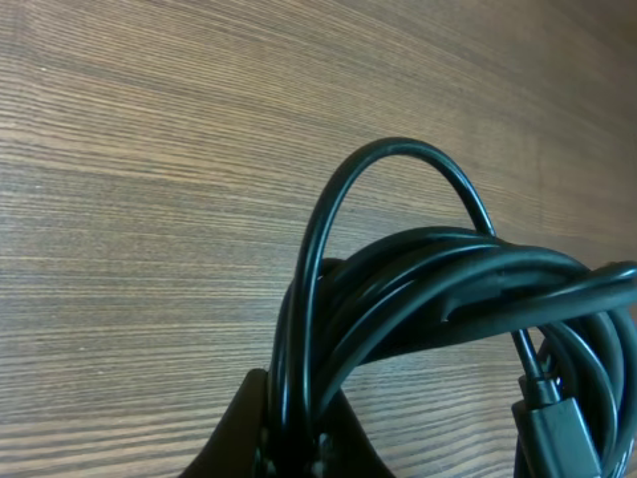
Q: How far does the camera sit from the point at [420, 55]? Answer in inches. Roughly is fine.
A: I'd say 14 in.
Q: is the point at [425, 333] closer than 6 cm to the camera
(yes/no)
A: no
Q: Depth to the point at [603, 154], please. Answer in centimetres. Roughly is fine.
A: I'd estimate 52 cm.
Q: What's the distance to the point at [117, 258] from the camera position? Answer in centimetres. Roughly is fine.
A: 22 cm or so.
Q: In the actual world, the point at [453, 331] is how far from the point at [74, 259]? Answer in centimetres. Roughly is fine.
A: Just about 19 cm.
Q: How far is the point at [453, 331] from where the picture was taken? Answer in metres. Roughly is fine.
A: Its depth is about 0.09 m.
